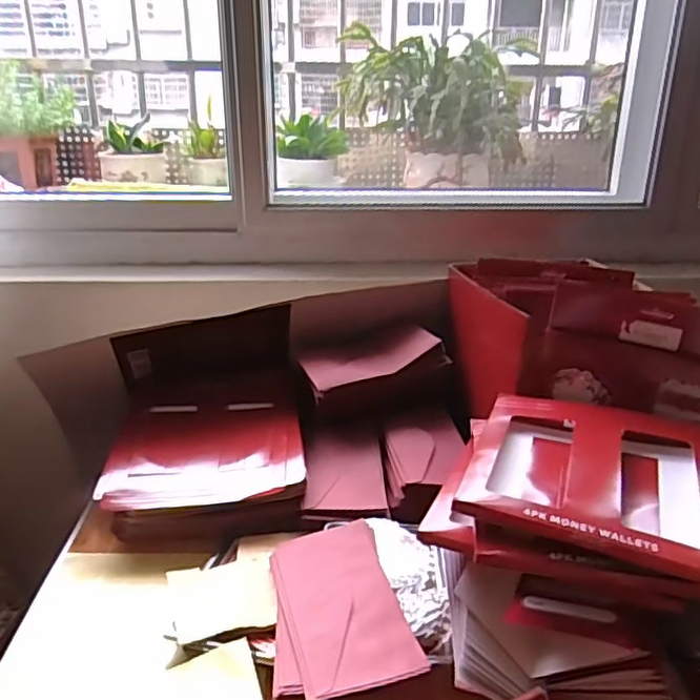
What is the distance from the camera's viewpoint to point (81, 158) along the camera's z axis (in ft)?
4.73

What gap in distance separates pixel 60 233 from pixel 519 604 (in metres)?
0.81

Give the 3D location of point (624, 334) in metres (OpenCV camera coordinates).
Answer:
(0.281, -0.016, 0.645)

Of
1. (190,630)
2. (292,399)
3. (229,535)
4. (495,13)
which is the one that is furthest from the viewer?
(495,13)

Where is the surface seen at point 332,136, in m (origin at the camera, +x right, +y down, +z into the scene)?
(-0.038, -0.464, 1.368)

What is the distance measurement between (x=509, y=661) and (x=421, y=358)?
0.43 m

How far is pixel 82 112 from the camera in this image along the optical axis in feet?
4.61

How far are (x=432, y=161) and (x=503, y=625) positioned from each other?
978 mm

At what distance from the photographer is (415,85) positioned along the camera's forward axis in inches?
47.61

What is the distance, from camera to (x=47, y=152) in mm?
1307

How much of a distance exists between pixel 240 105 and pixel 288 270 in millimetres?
244

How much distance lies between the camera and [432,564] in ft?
2.00

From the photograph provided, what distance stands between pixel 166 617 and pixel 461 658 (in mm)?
272

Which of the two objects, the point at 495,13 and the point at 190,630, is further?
the point at 495,13

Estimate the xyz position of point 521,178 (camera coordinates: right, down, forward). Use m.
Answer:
(0.424, -0.424, 1.556)

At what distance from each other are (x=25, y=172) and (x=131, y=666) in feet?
3.42

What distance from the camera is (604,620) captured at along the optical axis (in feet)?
1.47

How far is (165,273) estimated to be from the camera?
940 millimetres

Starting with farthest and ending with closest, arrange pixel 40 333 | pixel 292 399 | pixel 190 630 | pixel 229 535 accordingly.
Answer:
pixel 40 333
pixel 292 399
pixel 229 535
pixel 190 630

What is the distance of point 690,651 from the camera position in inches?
18.99

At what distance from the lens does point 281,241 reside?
0.96 m

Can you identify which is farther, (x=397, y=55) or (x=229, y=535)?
(x=397, y=55)
